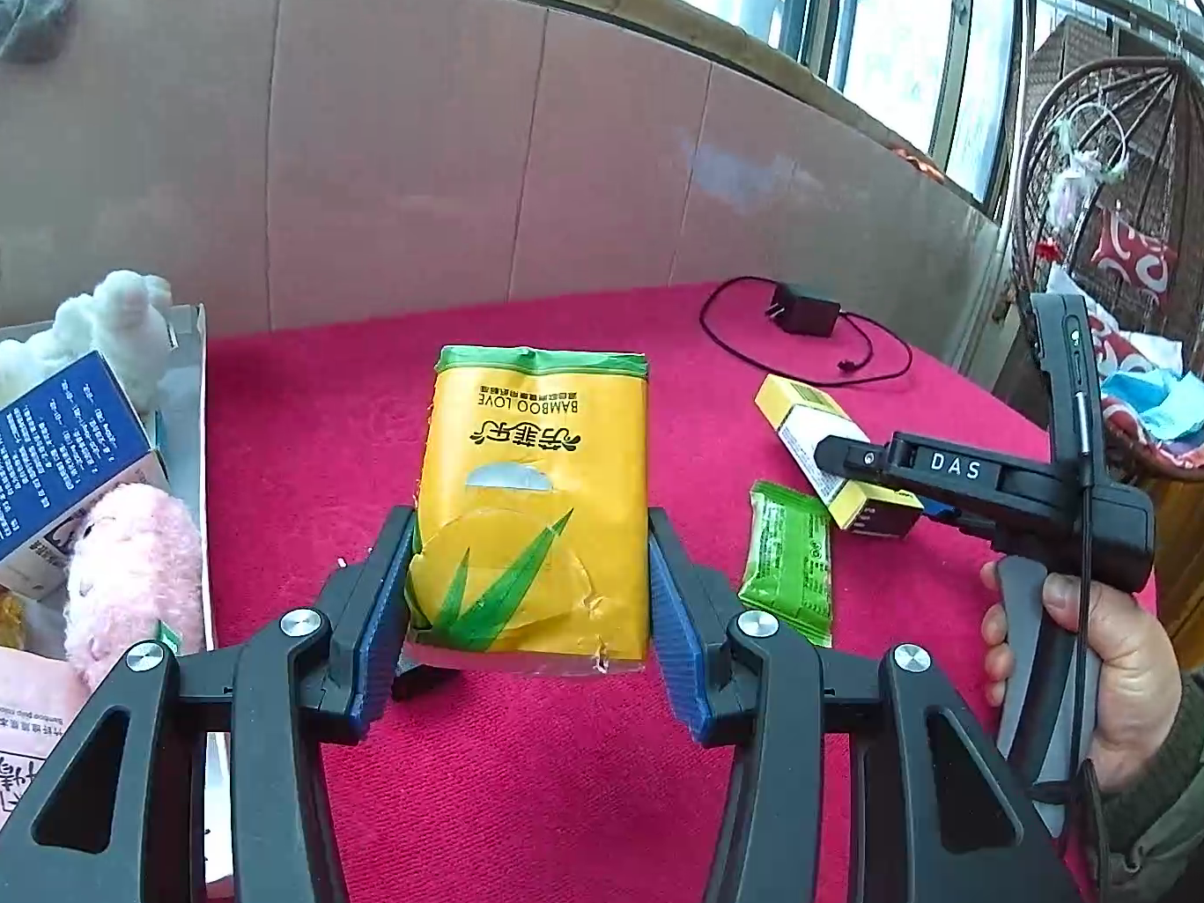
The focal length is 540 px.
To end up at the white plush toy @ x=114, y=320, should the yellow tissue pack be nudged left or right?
left
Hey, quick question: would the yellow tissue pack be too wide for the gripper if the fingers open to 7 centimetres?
nope
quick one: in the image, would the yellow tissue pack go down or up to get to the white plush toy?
up
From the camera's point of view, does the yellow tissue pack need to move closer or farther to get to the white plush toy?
farther
